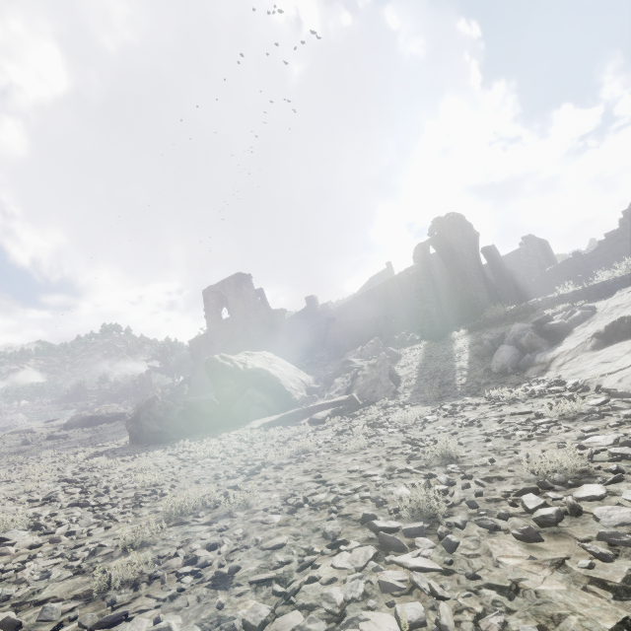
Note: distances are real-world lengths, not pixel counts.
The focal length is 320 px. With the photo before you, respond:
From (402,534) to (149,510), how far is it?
9.79 feet

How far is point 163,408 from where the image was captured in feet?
42.2

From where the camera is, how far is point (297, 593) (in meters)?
1.48

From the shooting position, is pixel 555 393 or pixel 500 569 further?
pixel 555 393

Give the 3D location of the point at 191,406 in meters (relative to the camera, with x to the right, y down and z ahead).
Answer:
(-5.34, 3.93, 13.61)

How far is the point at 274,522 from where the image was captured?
2.41 metres

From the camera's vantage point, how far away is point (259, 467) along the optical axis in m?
4.54

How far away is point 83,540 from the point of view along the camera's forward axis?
9.14 ft

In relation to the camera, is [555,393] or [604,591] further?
[555,393]

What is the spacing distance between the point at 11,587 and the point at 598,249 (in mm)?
26514

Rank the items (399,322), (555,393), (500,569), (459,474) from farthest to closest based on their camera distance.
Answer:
(399,322), (555,393), (459,474), (500,569)

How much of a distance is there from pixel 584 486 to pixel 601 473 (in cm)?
27

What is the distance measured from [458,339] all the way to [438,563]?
528 inches

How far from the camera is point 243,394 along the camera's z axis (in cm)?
1424

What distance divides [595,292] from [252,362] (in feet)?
45.4

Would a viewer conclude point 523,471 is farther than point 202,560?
Yes

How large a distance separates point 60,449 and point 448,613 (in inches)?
875

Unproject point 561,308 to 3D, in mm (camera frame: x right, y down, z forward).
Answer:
(8290, -249, 10633)

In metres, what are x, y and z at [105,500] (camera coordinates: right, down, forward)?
(-2.89, 2.55, 4.36)

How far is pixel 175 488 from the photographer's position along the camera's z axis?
445 cm

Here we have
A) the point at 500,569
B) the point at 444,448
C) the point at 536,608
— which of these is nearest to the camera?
the point at 536,608

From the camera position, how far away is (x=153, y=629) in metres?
1.41

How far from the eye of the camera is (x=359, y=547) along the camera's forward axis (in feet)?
5.86
